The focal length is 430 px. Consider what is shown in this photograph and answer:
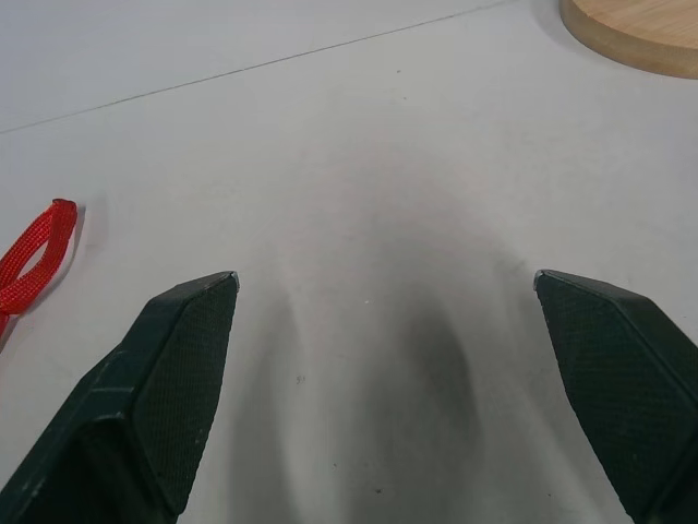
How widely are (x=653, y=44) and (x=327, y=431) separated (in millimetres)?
206

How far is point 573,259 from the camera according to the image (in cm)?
13.4

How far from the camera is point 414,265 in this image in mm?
144

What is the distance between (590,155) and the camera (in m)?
0.161

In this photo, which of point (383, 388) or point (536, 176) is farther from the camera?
point (536, 176)

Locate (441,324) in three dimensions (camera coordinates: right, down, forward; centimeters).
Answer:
(2.7, 1.8, 12.9)

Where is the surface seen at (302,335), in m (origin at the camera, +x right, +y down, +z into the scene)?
(-0.015, 0.023, 0.136)

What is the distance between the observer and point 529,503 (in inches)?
3.84

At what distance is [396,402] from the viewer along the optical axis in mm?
117

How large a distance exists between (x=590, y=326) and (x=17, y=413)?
0.167 m

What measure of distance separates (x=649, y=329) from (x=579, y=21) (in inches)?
7.99

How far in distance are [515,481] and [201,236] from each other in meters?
0.137

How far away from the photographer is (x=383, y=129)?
0.631 feet

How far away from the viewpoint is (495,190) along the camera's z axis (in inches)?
6.19

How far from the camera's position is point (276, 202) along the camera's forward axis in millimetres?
176

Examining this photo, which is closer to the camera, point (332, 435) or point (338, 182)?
point (332, 435)

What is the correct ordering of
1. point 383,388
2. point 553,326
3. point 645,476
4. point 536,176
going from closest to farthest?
point 645,476
point 553,326
point 383,388
point 536,176

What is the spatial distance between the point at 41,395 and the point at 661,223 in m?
0.209

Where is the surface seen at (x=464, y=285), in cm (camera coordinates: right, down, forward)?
(3.6, 0.7, 13.5)

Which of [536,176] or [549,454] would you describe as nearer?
[549,454]

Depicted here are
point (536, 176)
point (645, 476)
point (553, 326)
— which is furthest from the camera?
point (536, 176)

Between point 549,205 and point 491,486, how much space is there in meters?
0.094

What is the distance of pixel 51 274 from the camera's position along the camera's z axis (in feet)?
0.548
